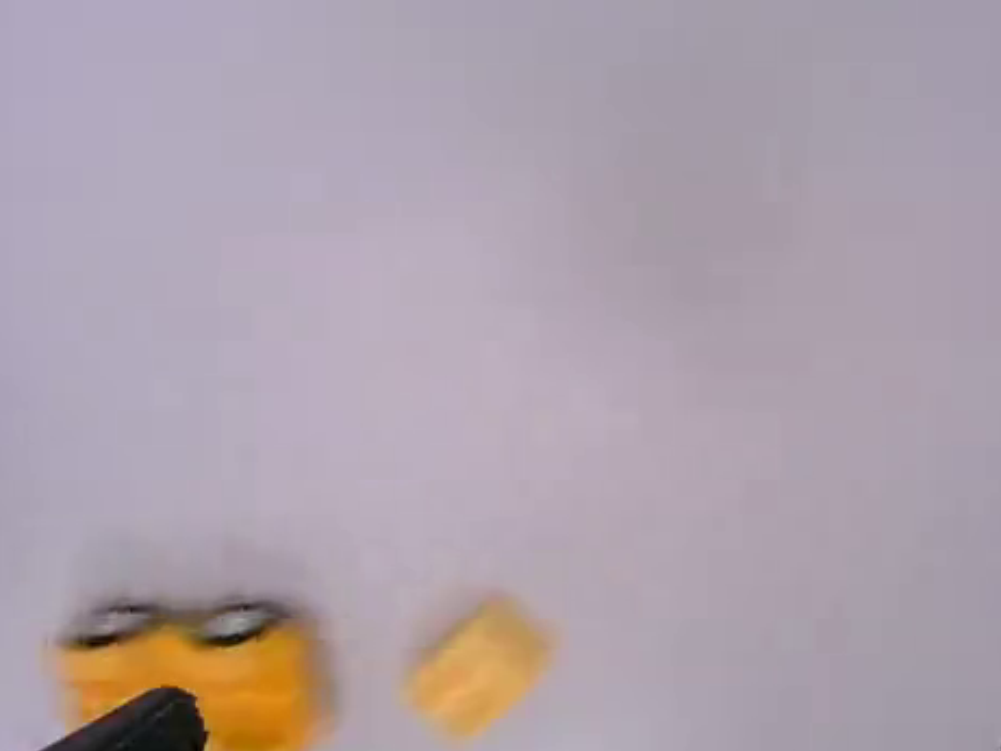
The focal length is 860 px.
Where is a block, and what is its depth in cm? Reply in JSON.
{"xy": [478, 667], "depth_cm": 30.8}
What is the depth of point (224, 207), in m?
0.280
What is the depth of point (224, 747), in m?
0.313
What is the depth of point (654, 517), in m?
0.305
